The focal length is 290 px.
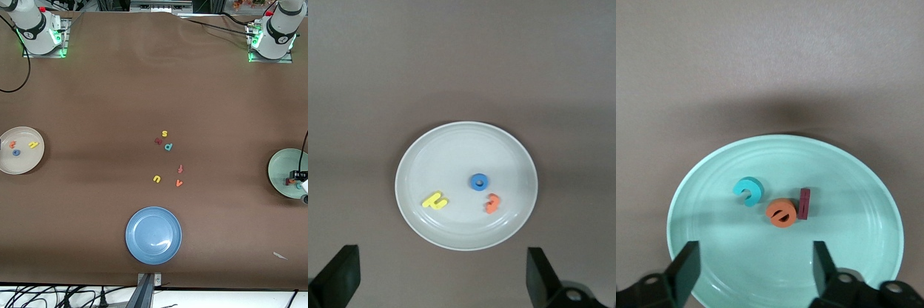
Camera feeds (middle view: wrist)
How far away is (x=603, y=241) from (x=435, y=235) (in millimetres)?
265

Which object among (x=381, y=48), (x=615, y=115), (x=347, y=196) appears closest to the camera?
(x=381, y=48)

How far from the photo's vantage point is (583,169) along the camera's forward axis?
0.416 meters

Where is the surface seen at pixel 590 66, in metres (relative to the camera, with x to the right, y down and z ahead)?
(0.168, -0.115, 0.370)

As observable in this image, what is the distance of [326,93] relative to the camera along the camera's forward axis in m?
0.381

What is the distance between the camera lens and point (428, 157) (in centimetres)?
40.5

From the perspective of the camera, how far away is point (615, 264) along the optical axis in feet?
1.534

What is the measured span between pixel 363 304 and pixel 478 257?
0.721 feet

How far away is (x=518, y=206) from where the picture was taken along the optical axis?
42.3cm

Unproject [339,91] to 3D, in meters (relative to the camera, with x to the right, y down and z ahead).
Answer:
(-0.163, -0.083, 0.380)

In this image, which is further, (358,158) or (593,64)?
(358,158)

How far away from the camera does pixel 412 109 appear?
388mm

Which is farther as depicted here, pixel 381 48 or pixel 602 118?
pixel 602 118

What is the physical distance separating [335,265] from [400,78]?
290 millimetres

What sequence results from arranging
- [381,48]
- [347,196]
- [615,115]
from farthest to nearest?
[347,196] → [615,115] → [381,48]

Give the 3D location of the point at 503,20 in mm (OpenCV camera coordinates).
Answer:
(52, -167, 352)

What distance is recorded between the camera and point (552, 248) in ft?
1.501

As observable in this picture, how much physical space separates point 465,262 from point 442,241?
0.064 m

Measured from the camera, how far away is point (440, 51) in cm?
36.4

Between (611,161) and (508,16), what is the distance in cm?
24.8

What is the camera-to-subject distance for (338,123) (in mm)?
394

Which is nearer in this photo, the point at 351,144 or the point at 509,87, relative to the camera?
the point at 509,87

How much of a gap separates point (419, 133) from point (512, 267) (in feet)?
0.876
